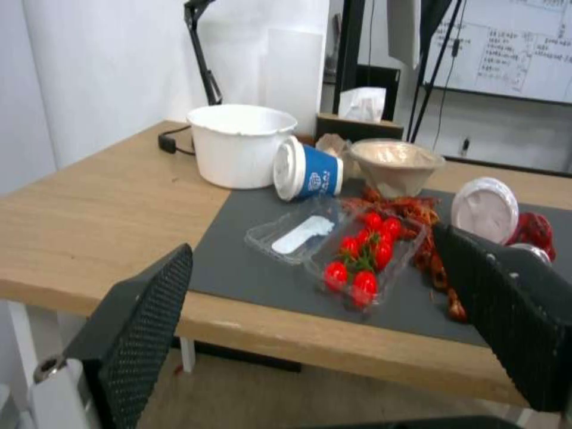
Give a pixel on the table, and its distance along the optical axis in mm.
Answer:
[89,226], 402 mm

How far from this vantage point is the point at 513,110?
8.706 feet

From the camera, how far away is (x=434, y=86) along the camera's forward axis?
7.776 ft

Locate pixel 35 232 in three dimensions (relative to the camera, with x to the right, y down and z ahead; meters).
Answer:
(-0.336, 0.010, 0.379)

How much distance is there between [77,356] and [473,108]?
3.253m

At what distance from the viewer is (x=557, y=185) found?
2.397ft

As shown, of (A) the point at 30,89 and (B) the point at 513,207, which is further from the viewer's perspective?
(A) the point at 30,89

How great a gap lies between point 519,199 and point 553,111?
9.355ft

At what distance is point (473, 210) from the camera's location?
1.414ft

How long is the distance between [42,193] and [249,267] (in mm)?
375

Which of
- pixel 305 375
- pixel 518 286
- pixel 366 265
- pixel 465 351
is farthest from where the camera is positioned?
pixel 305 375

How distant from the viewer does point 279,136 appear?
0.520 metres

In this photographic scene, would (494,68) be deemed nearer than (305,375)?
No

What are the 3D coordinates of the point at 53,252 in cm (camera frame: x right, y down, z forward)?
(-28.7, 2.8, 35.0)

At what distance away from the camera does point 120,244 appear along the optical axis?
0.377m

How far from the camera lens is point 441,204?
575 millimetres

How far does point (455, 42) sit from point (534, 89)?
731 millimetres

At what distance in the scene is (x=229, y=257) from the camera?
0.377 m
